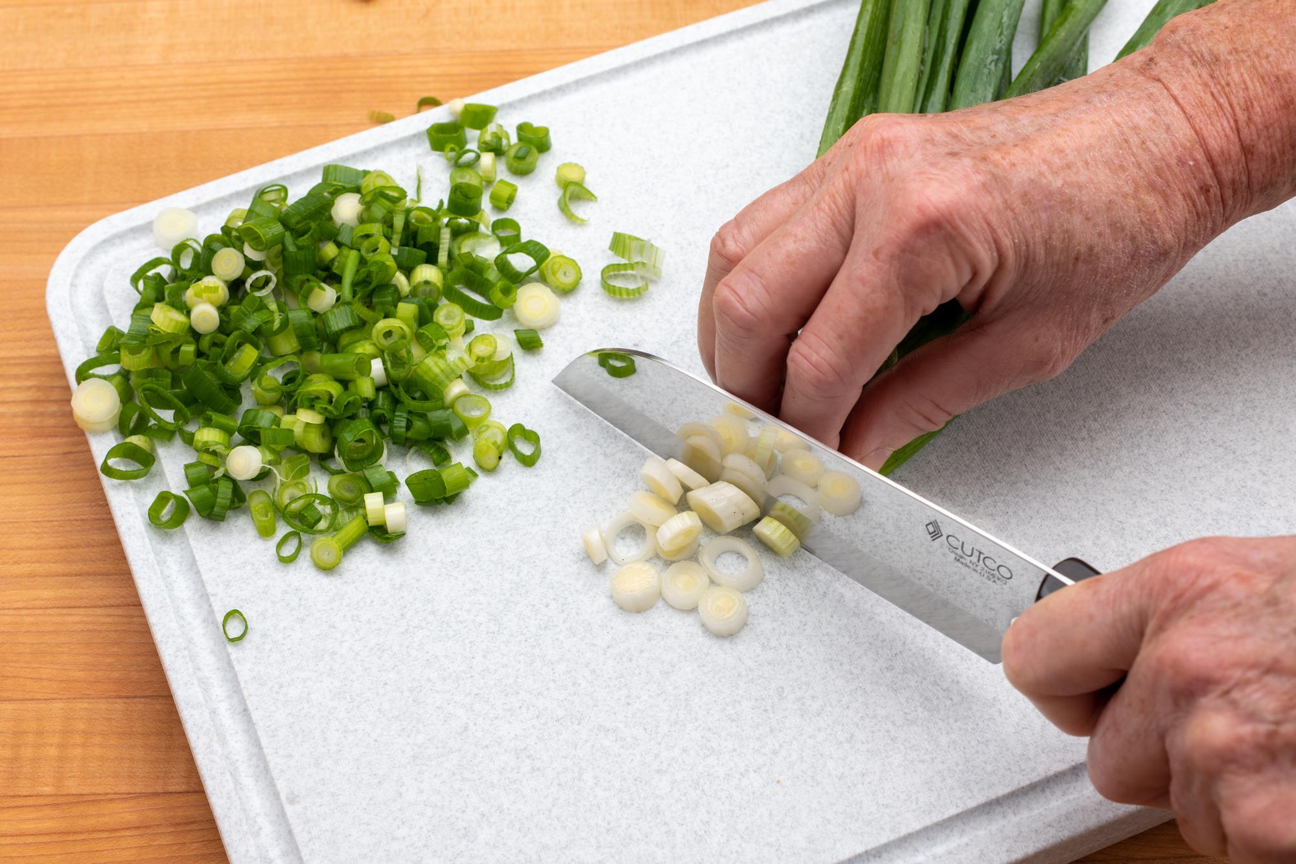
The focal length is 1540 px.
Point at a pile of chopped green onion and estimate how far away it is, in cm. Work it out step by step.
Pixel: (335, 341)
Edges: (107, 476), (590, 196)
Size in pixels = √((590 − 107)² + (476 − 196)²) = 558 px
Real size ≈ 19.5 cm
Distance from the camera = focal length × real size ÷ size in pixels = 1540 × 19.5 ÷ 558 = 53.8 cm
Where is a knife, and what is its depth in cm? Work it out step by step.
Pixel: (853, 542)
Edges: (577, 360), (1024, 608)
Size in pixels = √((1024 − 577)² + (608 − 360)²) = 511 px
Real size ≈ 15.9 cm
Distance from the camera = focal length × real size ÷ size in pixels = 1540 × 15.9 ÷ 511 = 47.9 cm
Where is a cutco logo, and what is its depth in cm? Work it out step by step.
Pixel: (969, 554)
Edges: (924, 525), (1007, 580)
Size in pixels = √((1007 − 924)² + (580 − 525)²) = 100 px
Real size ≈ 2.9 cm
Distance from the camera = focal length × real size ÷ size in pixels = 1540 × 2.9 ÷ 100 = 44.7 cm
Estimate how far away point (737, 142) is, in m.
0.602
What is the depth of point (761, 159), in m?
0.599
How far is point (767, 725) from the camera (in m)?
0.482
